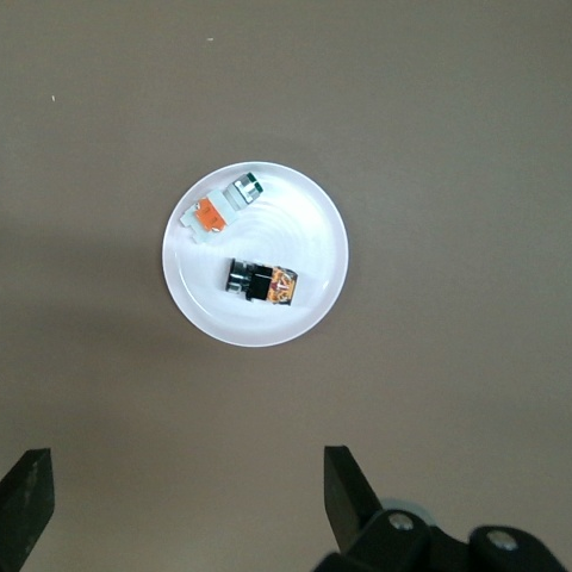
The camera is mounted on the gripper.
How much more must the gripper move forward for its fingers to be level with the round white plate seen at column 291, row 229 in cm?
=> Approximately 31.2 centimeters
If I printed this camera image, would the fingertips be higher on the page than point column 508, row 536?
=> Yes
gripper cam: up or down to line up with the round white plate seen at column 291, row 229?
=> Up
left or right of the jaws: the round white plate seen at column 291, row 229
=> Right
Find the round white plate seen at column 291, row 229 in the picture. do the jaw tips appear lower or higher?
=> Lower
